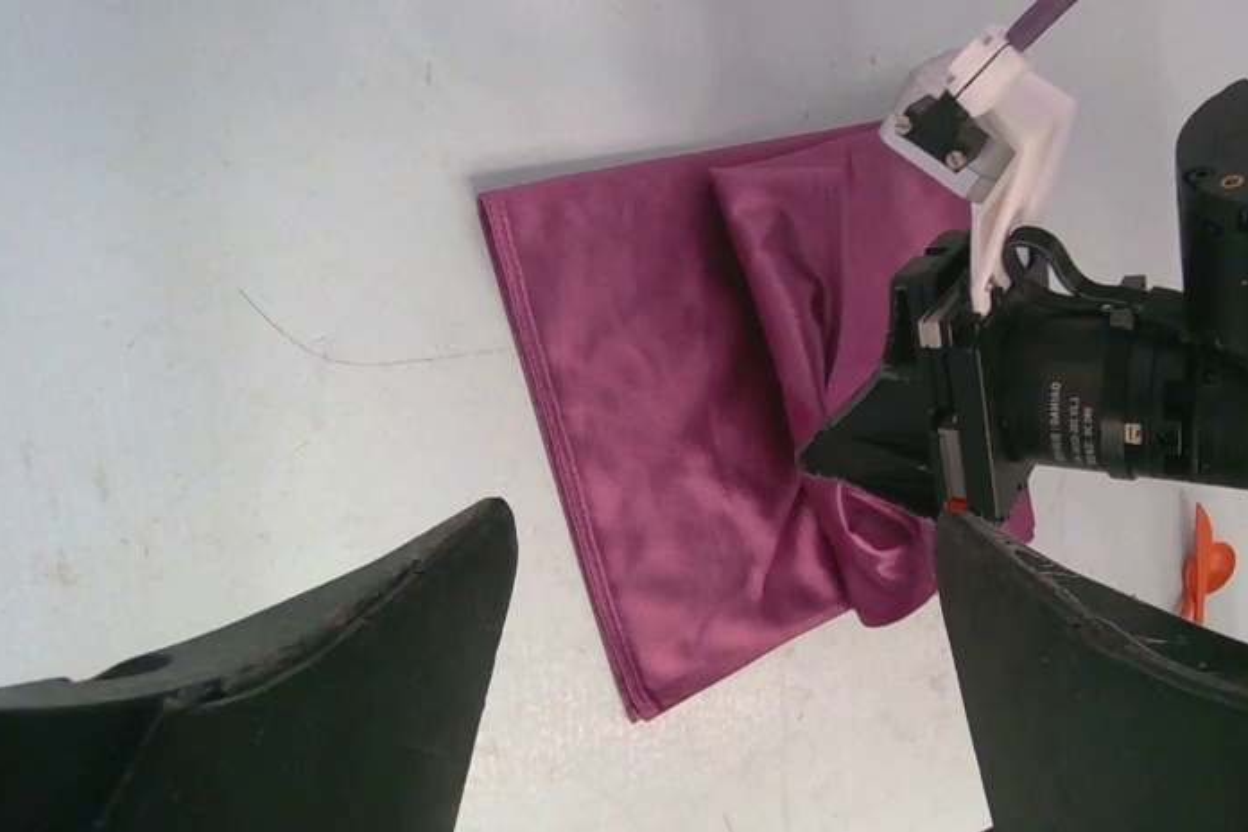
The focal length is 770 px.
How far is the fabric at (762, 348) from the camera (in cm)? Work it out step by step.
Actual size ≈ 24.1 cm
Edge pixels: (706, 152), (838, 614)
Apparent size = √((838 - 706)² + (614 - 152)²) = 480 px
Depth = focal length · actual size / apparent size = 770 · 24.1 / 480 = 38.7 cm
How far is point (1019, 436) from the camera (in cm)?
25.2
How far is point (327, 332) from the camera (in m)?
0.285
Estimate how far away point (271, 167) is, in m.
0.273
